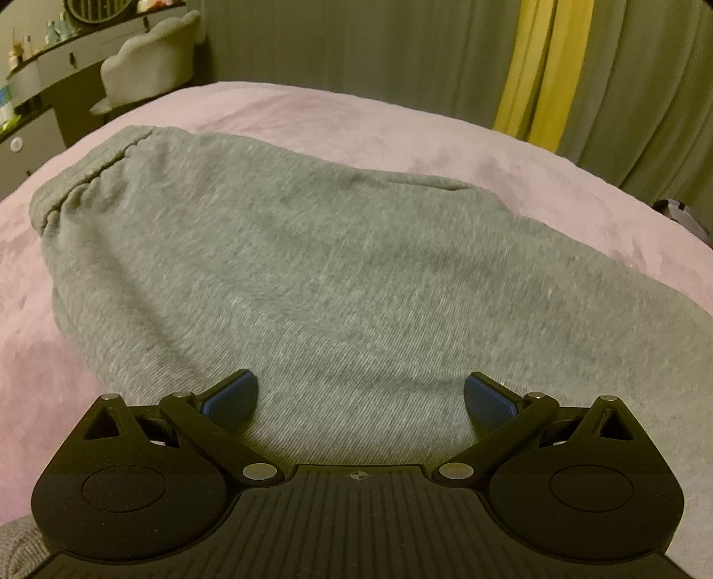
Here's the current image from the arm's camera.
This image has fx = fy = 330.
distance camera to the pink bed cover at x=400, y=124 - 376 millimeters
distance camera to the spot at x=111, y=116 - 957 millimeters
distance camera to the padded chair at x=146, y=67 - 805 millimeters
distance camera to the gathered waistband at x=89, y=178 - 177 millimeters
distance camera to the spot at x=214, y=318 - 151 millimeters
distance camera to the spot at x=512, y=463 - 61 millimeters
